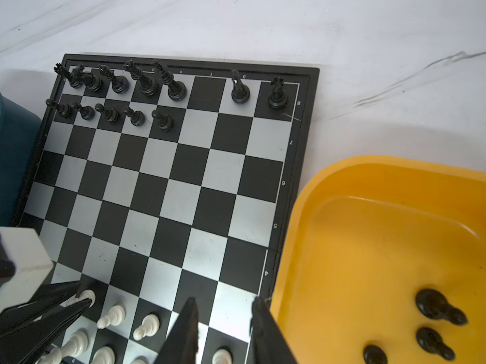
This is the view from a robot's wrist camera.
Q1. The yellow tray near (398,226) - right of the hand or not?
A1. yes

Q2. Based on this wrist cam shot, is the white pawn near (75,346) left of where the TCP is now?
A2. yes

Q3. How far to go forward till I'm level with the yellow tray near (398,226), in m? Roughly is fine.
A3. 0.09 meters forward.

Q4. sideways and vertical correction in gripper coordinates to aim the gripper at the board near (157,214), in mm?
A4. Shift 62 millimeters left and 43 millimeters down.

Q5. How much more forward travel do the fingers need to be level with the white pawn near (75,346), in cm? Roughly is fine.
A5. About 6 centimeters, forward only.

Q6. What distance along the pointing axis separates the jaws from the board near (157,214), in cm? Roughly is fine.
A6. Around 13 centimeters forward.

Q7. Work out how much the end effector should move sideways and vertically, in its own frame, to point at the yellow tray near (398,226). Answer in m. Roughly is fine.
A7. It's 0.15 meters right and 0.03 meters down.

